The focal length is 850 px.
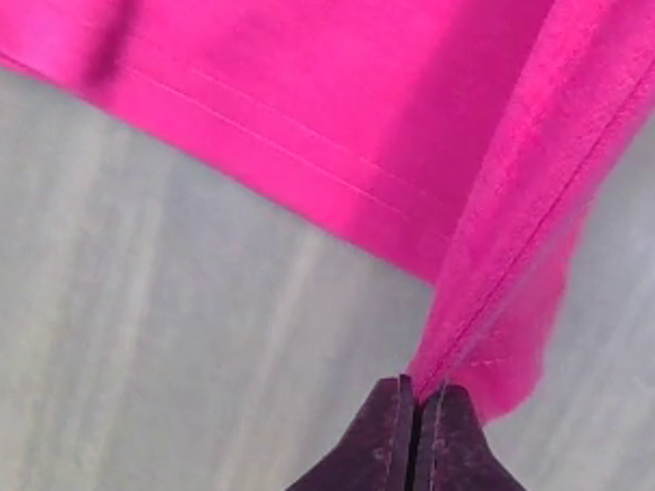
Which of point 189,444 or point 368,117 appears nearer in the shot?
point 368,117

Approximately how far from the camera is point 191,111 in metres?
0.200

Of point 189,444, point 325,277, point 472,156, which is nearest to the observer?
point 472,156

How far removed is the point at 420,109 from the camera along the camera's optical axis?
0.615 ft

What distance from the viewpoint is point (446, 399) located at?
12.8cm

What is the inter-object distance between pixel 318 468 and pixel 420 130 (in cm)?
10.5

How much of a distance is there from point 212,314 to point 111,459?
5.7cm

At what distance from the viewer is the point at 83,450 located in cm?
24.4

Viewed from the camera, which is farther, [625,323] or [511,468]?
[511,468]

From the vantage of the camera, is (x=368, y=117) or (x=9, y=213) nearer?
(x=368, y=117)

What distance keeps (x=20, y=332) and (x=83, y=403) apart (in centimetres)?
2.5

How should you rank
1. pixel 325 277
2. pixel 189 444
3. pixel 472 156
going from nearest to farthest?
1. pixel 472 156
2. pixel 325 277
3. pixel 189 444

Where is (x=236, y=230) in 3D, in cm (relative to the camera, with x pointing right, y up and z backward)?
(-2.1, 0.3, -21.1)

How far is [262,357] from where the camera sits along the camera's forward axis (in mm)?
222

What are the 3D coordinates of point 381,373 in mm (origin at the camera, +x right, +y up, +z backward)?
(14, -33, -217)

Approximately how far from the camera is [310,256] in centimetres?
20.9

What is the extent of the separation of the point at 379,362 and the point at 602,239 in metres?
0.064

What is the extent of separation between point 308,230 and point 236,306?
0.028 meters

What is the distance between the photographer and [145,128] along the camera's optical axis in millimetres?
205

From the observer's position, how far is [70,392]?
238 millimetres

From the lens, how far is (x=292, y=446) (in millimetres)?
230

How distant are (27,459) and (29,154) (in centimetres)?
9.0

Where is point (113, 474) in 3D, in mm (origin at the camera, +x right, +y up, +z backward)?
(-60, -65, -245)
